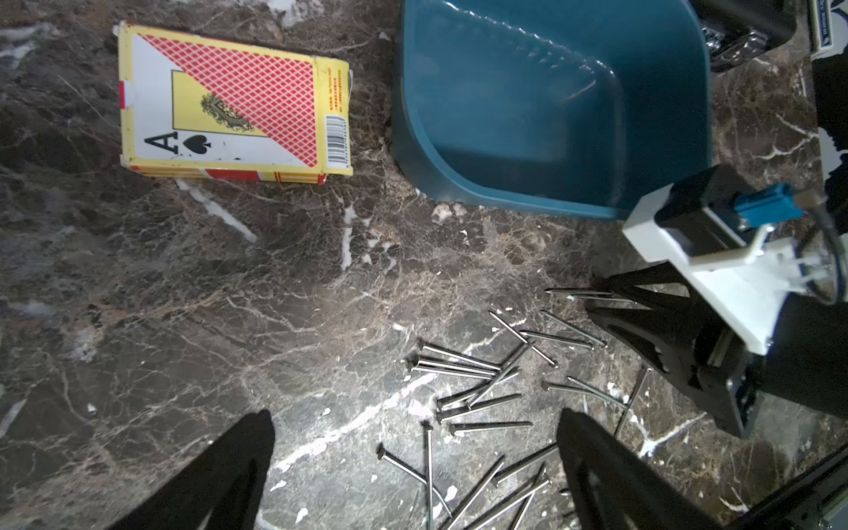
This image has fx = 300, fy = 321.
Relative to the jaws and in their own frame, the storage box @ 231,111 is 98 mm left, 82 mm up and 110 mm forward.
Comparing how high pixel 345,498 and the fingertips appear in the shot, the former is lower.
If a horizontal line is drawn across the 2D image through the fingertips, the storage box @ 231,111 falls above it.
